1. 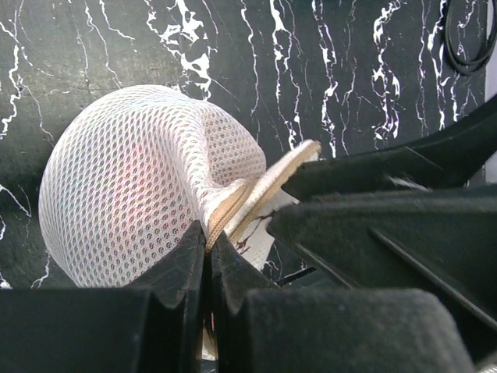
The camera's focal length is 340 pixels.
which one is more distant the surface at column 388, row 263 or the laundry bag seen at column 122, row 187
The laundry bag seen at column 122, row 187.
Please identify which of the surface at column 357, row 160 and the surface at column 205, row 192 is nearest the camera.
The surface at column 205, row 192.
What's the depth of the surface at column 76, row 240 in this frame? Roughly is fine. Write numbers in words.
Sixteen centimetres.
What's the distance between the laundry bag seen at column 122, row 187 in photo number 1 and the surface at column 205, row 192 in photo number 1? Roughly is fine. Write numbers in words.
Five centimetres.
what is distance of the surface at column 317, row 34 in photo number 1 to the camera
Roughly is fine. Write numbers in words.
Thirty-seven centimetres.
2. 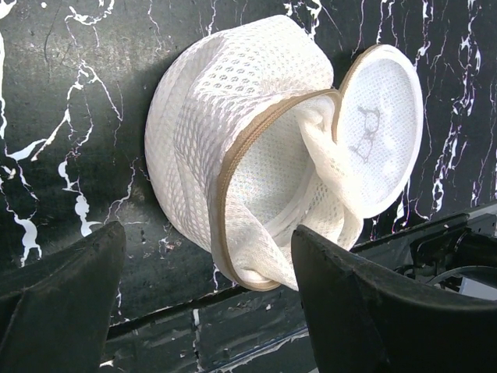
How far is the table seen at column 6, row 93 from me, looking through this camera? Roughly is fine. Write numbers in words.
Seventeen centimetres.
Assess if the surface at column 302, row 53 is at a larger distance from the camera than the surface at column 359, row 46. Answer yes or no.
No.
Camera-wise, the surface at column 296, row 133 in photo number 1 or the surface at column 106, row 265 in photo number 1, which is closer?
The surface at column 106, row 265 in photo number 1.
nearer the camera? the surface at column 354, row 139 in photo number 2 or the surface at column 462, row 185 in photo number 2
The surface at column 354, row 139 in photo number 2.
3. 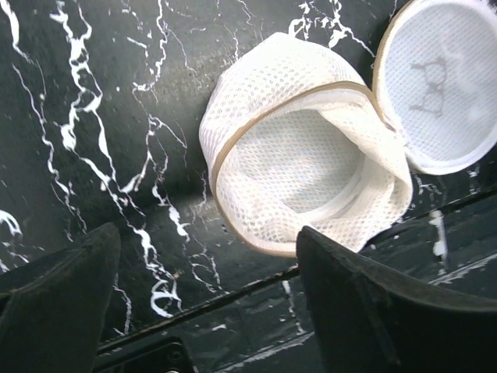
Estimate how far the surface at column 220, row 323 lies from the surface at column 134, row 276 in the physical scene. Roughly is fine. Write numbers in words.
Ten centimetres.
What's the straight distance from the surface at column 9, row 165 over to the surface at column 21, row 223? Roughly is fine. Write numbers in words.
Five centimetres.
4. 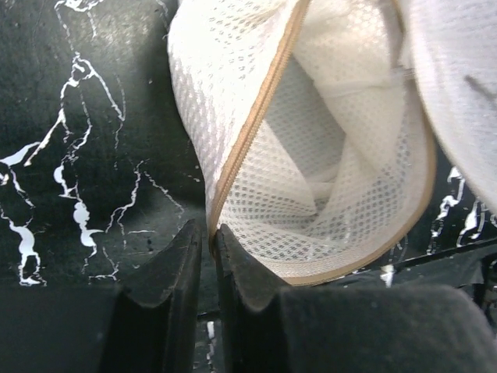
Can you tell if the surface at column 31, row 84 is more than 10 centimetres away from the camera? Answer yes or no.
Yes.
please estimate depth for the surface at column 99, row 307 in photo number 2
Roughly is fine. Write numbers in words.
Eleven centimetres.
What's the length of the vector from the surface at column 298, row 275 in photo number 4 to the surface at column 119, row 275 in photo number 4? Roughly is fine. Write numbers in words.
Eleven centimetres.
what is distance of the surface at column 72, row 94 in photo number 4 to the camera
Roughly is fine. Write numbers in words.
Seventeen centimetres.
